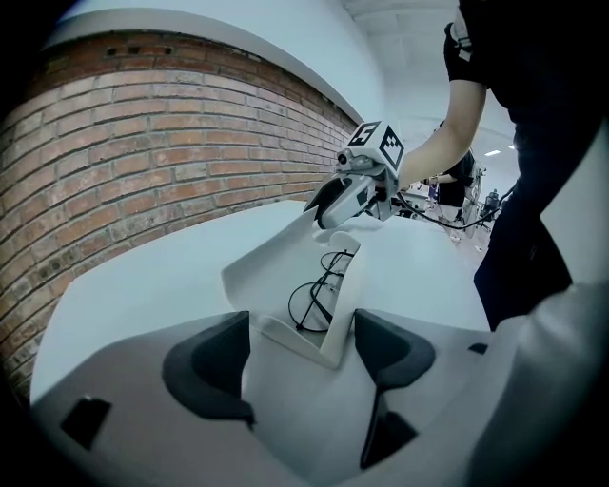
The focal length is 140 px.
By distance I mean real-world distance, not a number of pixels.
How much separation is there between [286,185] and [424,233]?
2.216 ft

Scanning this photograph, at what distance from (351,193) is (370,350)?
0.171 meters

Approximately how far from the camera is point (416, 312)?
108 mm

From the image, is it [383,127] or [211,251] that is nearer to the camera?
[383,127]

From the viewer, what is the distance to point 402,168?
0.194m

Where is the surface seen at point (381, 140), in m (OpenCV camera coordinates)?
(0.102, -0.141, 0.158)

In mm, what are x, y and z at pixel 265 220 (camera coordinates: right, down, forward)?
(-112, -62, 379)

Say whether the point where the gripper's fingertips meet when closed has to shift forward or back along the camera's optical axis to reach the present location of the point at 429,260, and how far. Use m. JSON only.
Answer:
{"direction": "forward", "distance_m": 0.075}

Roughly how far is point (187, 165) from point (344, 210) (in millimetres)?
518

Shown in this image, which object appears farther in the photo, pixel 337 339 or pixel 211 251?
pixel 211 251

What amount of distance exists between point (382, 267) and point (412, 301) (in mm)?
62

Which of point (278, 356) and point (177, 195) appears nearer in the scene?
point (278, 356)

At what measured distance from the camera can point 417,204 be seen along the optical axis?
1.258 meters

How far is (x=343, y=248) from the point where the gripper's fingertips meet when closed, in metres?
0.121

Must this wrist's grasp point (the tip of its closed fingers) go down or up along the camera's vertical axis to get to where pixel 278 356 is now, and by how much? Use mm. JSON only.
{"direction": "down", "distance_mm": 29}

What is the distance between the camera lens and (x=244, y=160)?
0.514 m

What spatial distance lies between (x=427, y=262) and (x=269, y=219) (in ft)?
1.197

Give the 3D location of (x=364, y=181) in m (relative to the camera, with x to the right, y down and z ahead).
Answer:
(0.080, -0.085, 0.180)

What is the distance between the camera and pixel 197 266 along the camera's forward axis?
0.183 meters

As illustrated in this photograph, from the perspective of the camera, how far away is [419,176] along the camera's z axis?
0.662ft

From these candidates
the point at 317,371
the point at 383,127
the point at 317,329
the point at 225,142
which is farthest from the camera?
the point at 225,142

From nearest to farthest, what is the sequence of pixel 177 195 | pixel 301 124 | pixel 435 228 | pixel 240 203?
pixel 435 228 → pixel 177 195 → pixel 240 203 → pixel 301 124

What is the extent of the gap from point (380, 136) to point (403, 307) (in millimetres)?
215

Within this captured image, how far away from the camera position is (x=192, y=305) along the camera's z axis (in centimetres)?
12.0

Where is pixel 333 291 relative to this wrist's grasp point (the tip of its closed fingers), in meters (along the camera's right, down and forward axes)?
(0.019, -0.003, 0.031)

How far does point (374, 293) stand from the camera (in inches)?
5.35

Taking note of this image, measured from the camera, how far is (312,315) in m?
0.117
